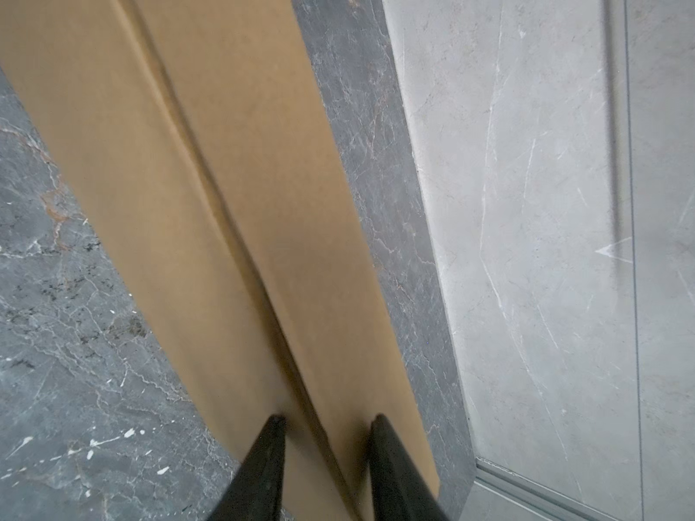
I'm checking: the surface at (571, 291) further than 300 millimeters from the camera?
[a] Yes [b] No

a

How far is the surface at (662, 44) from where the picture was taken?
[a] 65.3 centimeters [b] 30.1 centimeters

b

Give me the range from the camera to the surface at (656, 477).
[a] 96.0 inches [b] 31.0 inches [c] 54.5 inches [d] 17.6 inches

d

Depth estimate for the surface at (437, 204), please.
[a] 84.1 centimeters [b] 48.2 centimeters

b

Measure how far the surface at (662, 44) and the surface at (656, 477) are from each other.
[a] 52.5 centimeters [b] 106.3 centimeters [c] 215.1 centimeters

a

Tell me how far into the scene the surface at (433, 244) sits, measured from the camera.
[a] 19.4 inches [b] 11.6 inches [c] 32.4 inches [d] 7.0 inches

a

